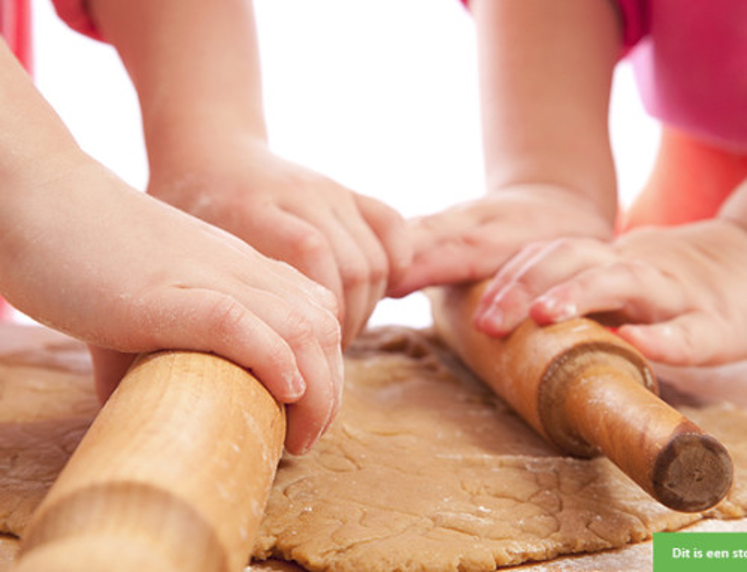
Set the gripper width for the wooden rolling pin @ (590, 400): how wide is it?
45mm.
